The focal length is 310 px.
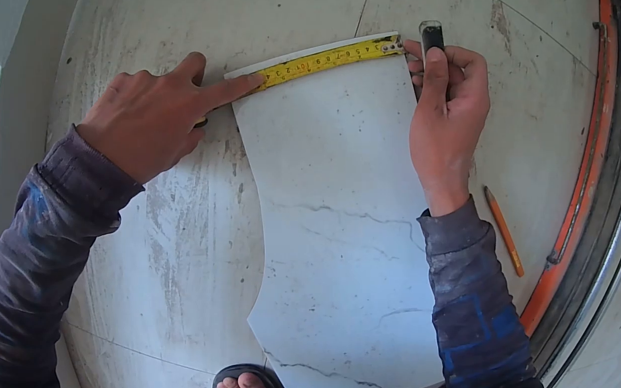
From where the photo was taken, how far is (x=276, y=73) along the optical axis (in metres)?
0.28

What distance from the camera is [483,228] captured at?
24.1 centimetres

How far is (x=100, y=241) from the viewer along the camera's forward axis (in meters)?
0.32

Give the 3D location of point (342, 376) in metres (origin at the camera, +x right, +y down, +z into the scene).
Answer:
(0.042, 0.259, 0.379)

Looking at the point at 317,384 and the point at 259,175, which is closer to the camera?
the point at 259,175

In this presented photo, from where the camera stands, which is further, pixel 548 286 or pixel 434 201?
pixel 548 286

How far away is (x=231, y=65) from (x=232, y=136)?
2.86 inches

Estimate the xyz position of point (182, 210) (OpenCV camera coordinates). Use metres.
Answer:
(-0.140, 0.017, 0.316)

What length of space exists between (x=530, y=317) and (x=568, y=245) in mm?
134

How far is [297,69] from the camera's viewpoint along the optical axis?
0.28 metres

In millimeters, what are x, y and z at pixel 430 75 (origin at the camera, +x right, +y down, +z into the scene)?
(101, -102, 235)

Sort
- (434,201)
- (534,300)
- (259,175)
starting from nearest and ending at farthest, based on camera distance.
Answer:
(434,201)
(259,175)
(534,300)

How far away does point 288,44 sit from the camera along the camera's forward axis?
0.28 m

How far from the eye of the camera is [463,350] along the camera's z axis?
24.8cm

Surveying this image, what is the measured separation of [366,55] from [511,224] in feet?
0.95

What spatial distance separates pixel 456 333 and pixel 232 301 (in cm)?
25.4

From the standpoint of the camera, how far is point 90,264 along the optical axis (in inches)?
12.67

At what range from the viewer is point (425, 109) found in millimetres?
234

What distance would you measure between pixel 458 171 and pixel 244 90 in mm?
197

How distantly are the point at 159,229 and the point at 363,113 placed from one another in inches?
10.01

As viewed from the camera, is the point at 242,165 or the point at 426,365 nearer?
the point at 242,165

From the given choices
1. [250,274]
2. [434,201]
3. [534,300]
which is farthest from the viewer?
[534,300]

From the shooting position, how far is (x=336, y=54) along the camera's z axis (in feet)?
0.90
